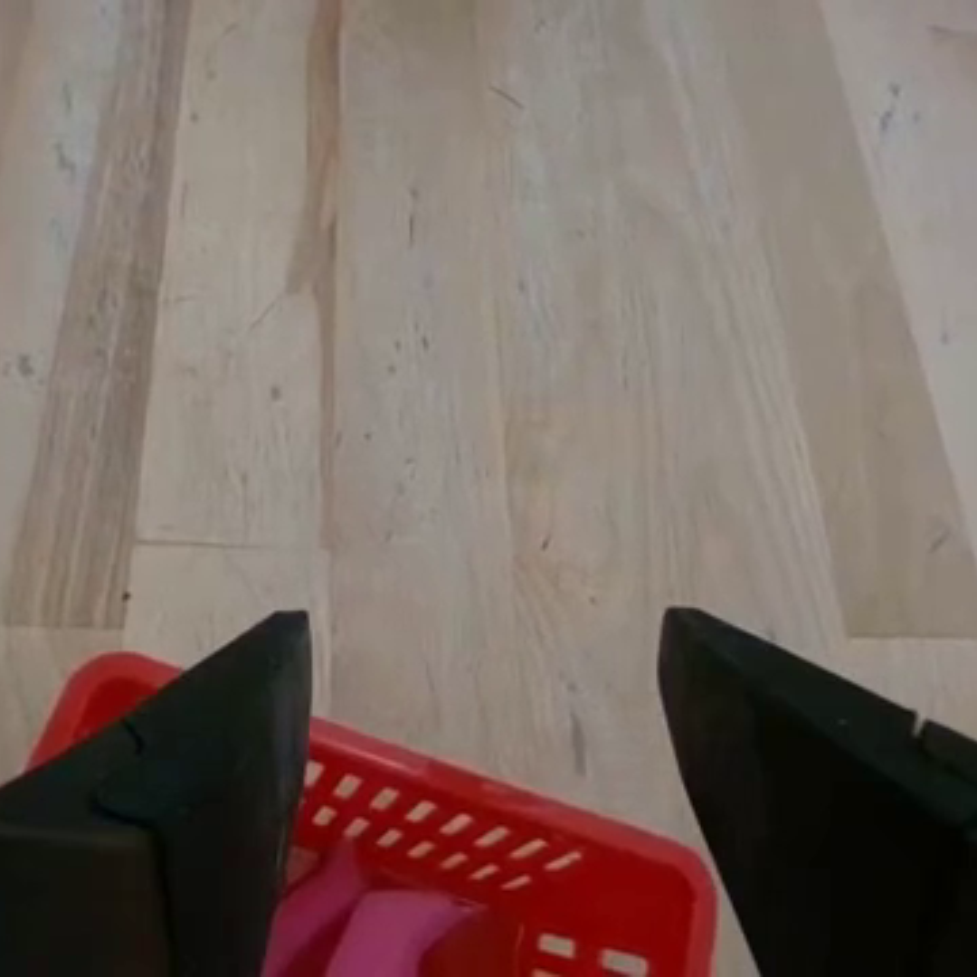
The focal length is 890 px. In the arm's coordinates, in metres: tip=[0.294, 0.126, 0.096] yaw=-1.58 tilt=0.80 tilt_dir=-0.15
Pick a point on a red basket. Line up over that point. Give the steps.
Red basket: pixel (424, 831)
Spot straight below the gripper: (382, 756)
Gap right in the picture ≈ 0.004 m
Gap up in the picture ≈ -0.018 m
Picture right, in the arm's axes = (cos(yaw), sin(yaw)) = (cos(-1.58), sin(-1.58)) = (-0.009, -1.000)
Picture up, in the arm's axes = (-sin(yaw), cos(yaw)) = (1.000, -0.009)
Move = gap right × picture right + gap up × picture up = 0.004 × (-0.009, -1.000) + (-0.018) × (1.000, -0.009) = (-0.018, -0.004) m
Goal = tip + move = (0.294, 0.126) + (-0.018, -0.004) = (0.276, 0.122) m
Distance to move = √((-0.018)² + (-0.004)²) = 0.018 m
Lined up before moving (within 0.02 m)? 0.018 < 0.02, so yes
